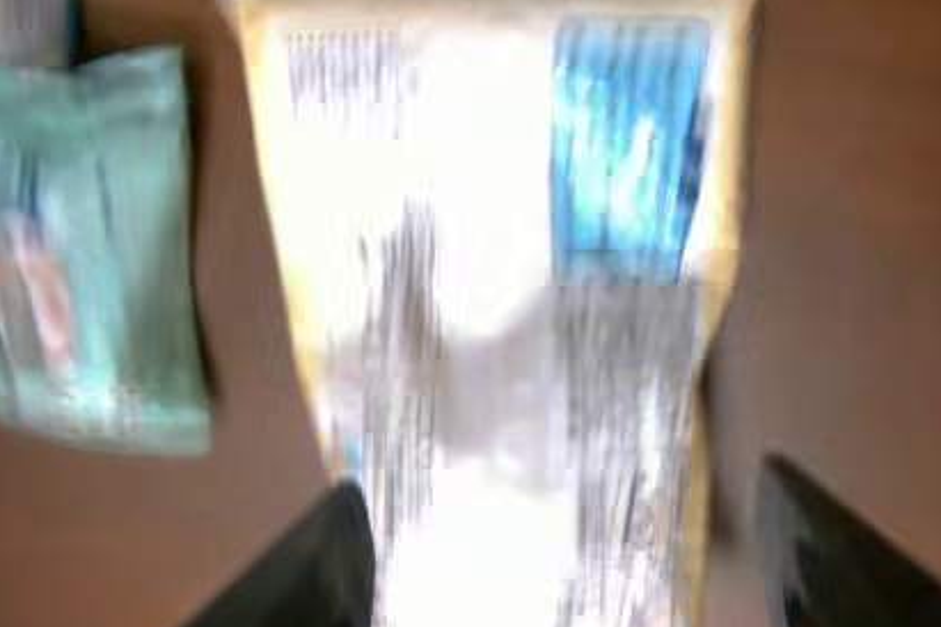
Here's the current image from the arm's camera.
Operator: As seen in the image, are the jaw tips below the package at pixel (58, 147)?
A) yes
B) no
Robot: A)
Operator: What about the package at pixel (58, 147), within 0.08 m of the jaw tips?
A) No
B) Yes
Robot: A)
